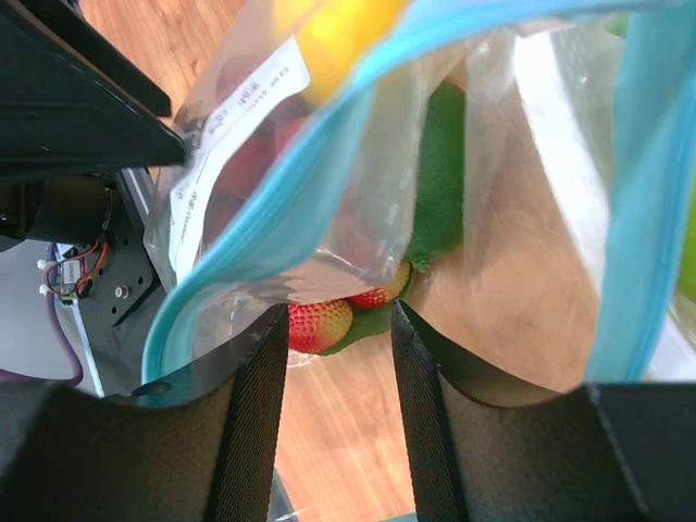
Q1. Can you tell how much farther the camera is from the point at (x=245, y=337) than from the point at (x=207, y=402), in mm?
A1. 43 mm

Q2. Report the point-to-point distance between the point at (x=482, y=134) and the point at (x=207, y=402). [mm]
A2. 192 mm

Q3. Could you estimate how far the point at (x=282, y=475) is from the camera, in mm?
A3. 255 mm

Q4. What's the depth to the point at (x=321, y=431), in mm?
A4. 245 mm

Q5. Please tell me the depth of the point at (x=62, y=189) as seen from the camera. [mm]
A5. 318 mm

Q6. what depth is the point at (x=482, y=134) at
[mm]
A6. 211 mm

